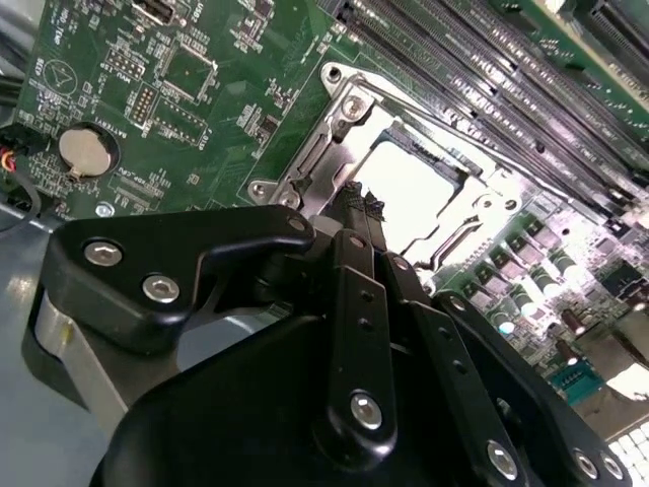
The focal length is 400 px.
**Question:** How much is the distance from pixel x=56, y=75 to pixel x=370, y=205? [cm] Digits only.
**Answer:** 12.8

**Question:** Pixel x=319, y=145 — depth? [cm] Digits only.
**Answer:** 15.6

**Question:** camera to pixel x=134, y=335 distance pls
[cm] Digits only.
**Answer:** 6.8

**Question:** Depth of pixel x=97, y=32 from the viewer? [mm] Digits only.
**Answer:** 142

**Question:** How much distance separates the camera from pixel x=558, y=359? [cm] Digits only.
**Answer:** 22.3

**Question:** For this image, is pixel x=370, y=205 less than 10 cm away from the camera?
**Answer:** no

